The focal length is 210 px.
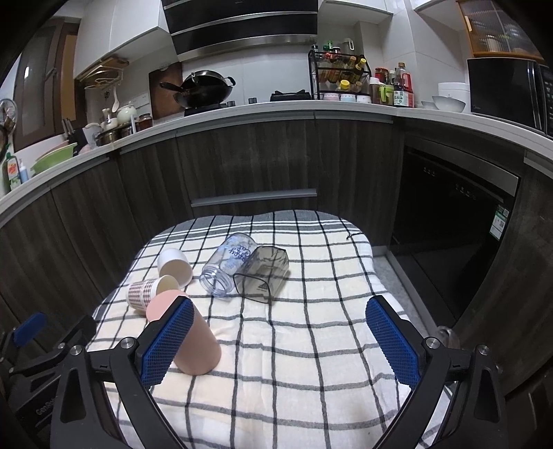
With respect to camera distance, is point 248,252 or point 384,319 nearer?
point 384,319

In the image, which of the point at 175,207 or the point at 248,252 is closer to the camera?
the point at 248,252

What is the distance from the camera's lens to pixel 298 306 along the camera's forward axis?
1.093ft

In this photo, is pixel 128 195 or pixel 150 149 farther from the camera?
pixel 128 195

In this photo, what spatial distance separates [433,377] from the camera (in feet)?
0.145

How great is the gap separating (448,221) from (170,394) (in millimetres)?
849

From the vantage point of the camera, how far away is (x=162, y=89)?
1050 mm

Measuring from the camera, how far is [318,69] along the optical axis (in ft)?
3.030

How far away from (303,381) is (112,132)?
172.7cm

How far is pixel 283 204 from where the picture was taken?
0.964 metres

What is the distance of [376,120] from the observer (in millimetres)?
747

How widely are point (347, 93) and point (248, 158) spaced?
688 millimetres

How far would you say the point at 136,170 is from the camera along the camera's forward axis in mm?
840

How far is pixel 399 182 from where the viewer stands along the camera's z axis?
34.71 inches

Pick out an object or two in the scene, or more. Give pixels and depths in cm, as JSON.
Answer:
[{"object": "countertop", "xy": [277, 107], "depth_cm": 71.8}]

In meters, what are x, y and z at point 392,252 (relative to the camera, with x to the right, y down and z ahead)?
(0.603, 0.083, 1.025)

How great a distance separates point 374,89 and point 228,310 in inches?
49.88

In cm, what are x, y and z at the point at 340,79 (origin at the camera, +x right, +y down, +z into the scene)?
(37.0, -96.6, 99.7)
